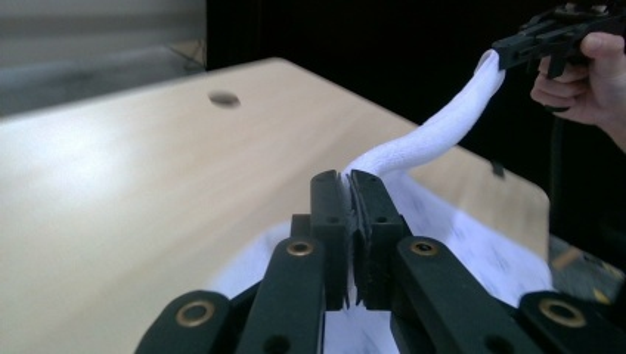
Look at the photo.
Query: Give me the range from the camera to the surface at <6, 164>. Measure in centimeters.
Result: It's about 32.4 cm away.
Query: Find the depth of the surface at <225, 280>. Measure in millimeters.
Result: Looks like 288 mm.
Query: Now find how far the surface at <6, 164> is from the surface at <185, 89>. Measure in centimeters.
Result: Roughly 25.8 cm in a straight line.
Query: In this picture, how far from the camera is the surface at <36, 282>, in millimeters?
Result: Roughly 248 mm.
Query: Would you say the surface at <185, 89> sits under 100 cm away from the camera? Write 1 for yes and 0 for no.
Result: 1
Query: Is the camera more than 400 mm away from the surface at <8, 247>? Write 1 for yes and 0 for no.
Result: 0
